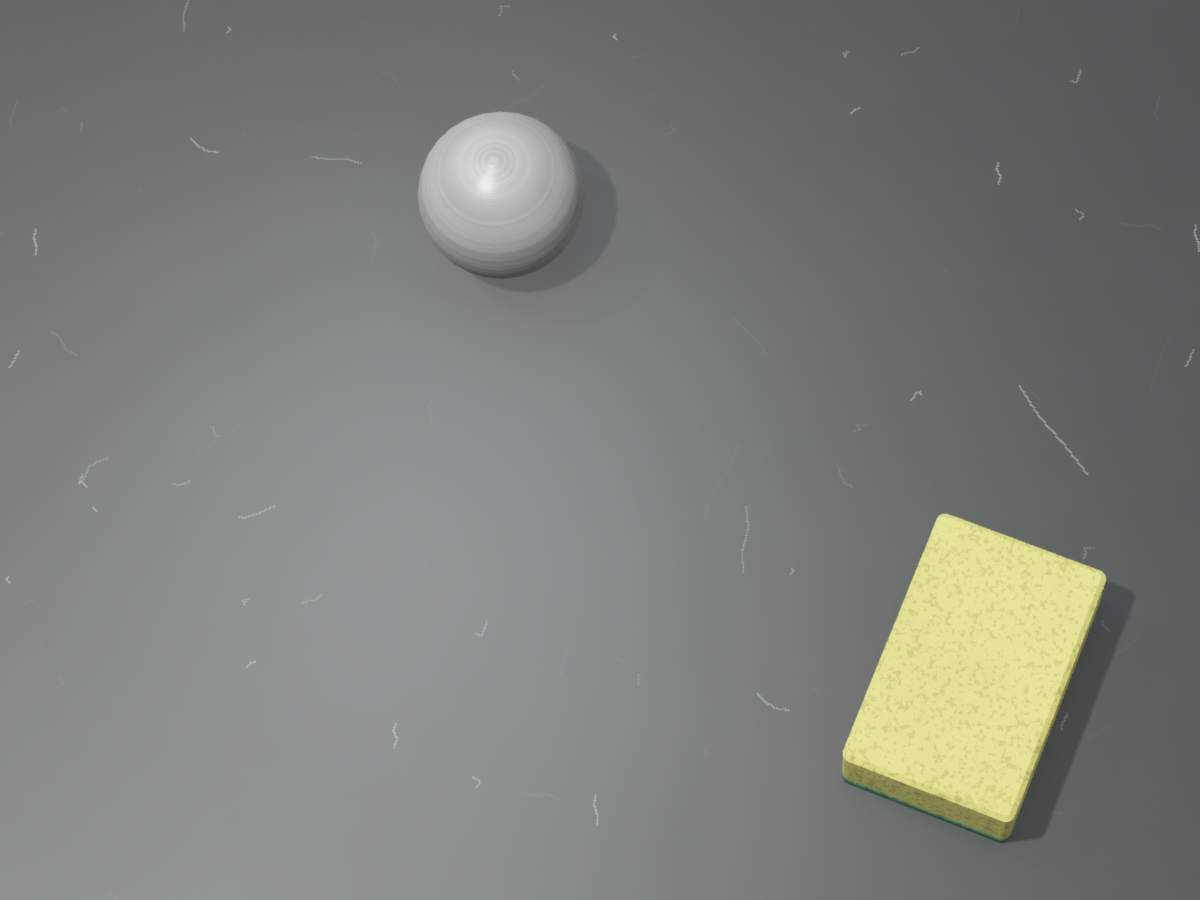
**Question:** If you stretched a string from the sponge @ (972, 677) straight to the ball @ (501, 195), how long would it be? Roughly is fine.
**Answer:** Roughly 0.3 m in a straight line.

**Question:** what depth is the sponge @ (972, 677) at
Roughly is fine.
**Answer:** Looks like 1.3 m.

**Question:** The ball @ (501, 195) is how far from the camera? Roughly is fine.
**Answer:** It's about 1.3 m away.

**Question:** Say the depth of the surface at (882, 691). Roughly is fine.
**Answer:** It's roughly 1.3 m from the lens.

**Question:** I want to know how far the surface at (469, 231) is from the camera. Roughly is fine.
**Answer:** It's about 1.3 m away.

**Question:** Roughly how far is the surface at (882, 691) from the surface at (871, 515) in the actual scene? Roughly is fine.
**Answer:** 0.1 m or so.

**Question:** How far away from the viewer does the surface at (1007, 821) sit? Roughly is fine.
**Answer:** 1.3 m from the camera.

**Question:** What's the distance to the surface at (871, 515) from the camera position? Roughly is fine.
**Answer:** 1.3 m, roughly.

